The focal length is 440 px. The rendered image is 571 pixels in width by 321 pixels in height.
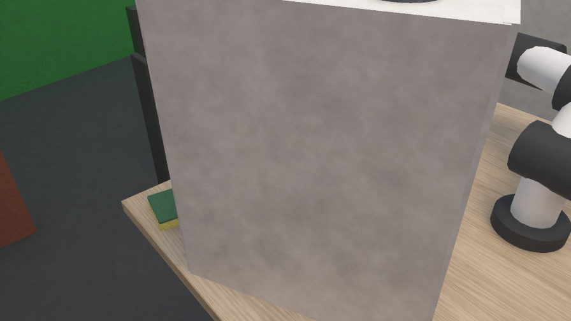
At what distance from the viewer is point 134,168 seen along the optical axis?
8.441 ft

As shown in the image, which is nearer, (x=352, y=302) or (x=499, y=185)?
(x=352, y=302)

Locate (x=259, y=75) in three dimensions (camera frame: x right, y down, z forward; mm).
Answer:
(-28, -89, 453)

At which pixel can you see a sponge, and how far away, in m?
(164, 209), 0.807 m

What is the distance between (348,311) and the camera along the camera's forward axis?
596 mm

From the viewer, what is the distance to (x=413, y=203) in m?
0.457

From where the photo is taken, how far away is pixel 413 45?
0.371 metres

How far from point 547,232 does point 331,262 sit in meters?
0.422

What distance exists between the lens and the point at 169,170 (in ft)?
1.969

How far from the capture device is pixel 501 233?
76.6cm

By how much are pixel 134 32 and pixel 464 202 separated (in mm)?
2247

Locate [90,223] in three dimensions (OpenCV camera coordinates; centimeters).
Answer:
(-98.1, 31.5, 218.4)

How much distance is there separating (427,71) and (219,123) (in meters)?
0.243

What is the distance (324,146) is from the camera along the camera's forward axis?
1.529 feet

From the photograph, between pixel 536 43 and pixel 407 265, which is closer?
pixel 407 265

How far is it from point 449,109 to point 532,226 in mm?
477

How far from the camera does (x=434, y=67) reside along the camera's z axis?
374mm
